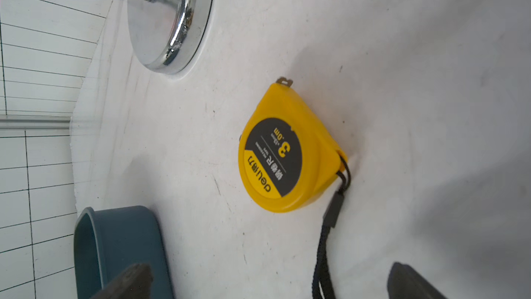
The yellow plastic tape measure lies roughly 1.9 inches from the fingertips.
